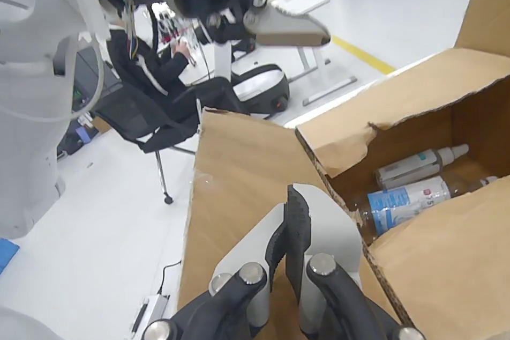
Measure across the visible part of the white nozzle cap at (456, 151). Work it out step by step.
Real size: about 4.2 cm
Edges: (441, 158), (468, 147)
Size in the image = sqrt((468 - 441)^2 + (158 - 147)^2) = 29 px
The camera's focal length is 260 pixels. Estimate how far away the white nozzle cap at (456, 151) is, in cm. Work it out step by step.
Distance from the camera = focal length * real size / size in the image = 260 * 4.2 / 29 = 37.7 cm
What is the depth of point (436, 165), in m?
0.351
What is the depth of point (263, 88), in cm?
201.6
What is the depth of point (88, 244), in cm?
199.6
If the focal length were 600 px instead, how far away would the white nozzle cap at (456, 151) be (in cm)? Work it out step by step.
Distance from the camera = focal length * real size / size in the image = 600 * 4.2 / 29 = 86.9 cm
